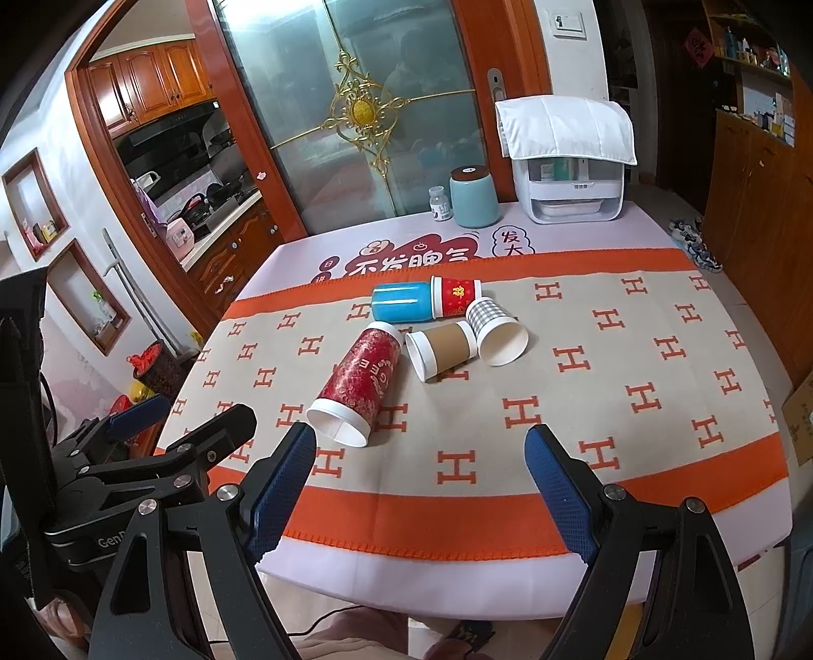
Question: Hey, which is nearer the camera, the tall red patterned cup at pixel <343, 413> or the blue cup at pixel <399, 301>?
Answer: The tall red patterned cup.

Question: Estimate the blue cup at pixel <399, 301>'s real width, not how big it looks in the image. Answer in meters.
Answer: 0.066 meters.

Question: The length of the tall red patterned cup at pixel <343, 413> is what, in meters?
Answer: 0.183 meters.

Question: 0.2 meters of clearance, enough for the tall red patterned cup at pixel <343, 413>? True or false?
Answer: True.

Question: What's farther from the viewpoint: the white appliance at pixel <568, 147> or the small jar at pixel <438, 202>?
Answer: The small jar.

